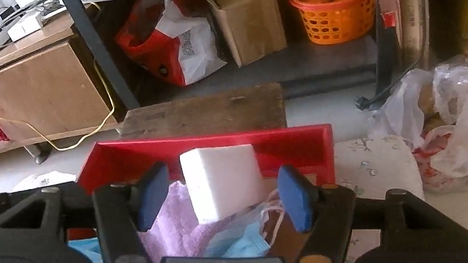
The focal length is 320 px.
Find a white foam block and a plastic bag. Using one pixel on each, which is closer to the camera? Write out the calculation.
White foam block: at (223, 179), depth ≈ 24.8 cm
Plastic bag: at (162, 35), depth ≈ 62.0 cm
Comparison: 24.8 < 62.0
Answer: white foam block
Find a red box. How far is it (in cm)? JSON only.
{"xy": [305, 147], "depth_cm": 31.0}
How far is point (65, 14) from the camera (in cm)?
65.7
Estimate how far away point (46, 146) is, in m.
0.930
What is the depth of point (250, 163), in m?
0.297
